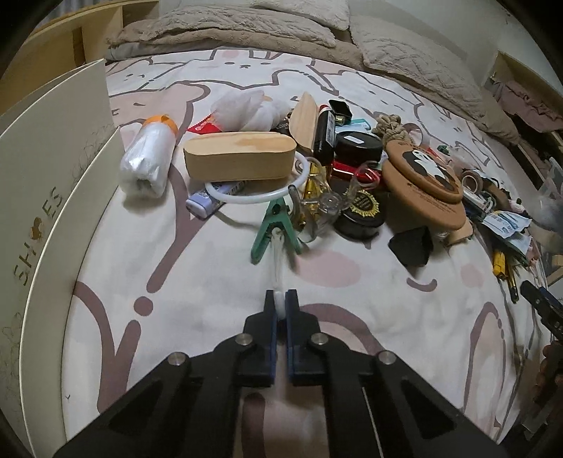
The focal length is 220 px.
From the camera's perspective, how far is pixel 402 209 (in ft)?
0.595

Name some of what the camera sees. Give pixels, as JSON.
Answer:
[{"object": "shoe box", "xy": [53, 197]}]

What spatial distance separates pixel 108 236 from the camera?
12.7 centimetres

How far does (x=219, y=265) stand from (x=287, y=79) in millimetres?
383

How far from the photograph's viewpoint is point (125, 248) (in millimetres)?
125

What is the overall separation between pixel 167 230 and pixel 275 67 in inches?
17.48

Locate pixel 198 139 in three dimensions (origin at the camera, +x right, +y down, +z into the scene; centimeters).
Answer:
(-6.2, -7.8, 14.4)

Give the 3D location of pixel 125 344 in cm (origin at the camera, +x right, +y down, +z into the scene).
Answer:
(-8.9, 6.0, 9.1)

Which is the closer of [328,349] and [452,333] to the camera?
[328,349]

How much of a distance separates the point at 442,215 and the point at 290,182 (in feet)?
0.435

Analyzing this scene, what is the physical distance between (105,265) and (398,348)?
20.8 cm

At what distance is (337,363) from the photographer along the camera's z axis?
0.219ft

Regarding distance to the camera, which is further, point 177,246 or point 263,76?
point 263,76

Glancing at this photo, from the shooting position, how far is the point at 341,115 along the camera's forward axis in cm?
22.6

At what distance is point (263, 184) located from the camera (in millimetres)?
172

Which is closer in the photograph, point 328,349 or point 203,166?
point 328,349

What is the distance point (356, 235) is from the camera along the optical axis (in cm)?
15.6

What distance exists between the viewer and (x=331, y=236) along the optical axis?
0.509ft
